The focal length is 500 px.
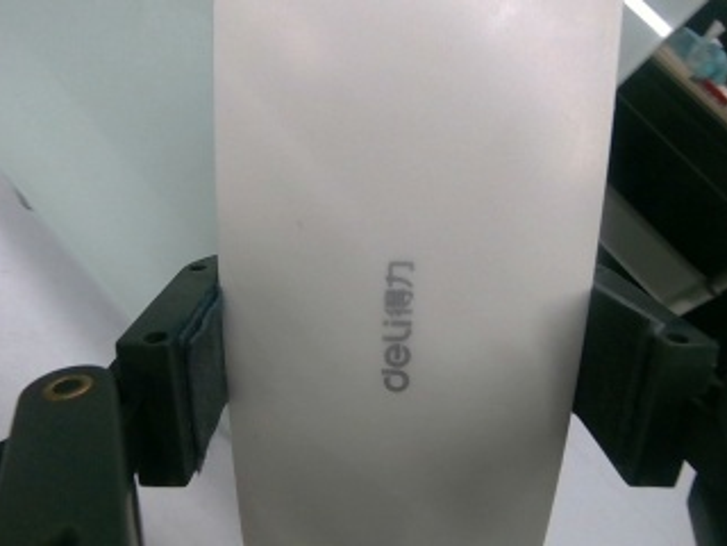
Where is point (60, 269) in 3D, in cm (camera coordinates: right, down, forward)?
(-11.7, -0.1, 18.7)

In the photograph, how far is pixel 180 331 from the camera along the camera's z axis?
7.1 cm

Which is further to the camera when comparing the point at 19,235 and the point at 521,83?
the point at 19,235

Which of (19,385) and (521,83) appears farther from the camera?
(19,385)

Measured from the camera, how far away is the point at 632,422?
0.251ft

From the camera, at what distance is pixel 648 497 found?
0.972 feet

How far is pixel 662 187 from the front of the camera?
1420mm

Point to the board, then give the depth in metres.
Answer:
(73,126), 0.169 metres

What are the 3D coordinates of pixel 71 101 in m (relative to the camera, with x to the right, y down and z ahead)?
(-0.101, -0.059, 0.167)

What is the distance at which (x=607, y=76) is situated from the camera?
0.256 feet

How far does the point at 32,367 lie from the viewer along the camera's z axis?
6.43 inches

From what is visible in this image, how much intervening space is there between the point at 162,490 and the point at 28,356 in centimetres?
6.5

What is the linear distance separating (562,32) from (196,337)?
0.07m

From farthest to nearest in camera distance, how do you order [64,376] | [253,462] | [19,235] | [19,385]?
[19,235], [19,385], [253,462], [64,376]

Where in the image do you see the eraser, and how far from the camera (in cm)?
(414, 262), 8.3 cm

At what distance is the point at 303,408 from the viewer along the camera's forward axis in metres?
0.09

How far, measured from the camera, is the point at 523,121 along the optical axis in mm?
78

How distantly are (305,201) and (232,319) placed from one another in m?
0.03

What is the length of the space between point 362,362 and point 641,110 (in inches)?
61.68
